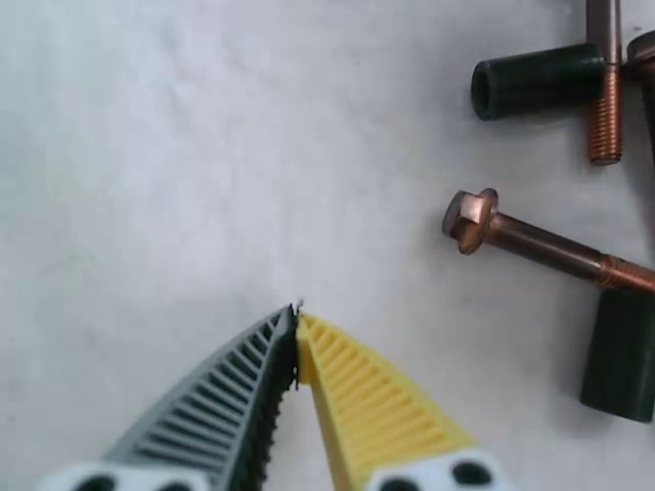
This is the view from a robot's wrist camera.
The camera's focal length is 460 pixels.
range to pixel [427, 326]	15.9 cm.
sensor-to-pixel [253, 193] distance	16.6 cm.
pixel [328, 75] distance to camera	17.3 cm.
distance camera to pixel [294, 148]	16.8 cm.
direct distance pixel [615, 45]–pixel [322, 115]	10.3 cm.
pixel [427, 326] to pixel [253, 193] dist	7.7 cm.
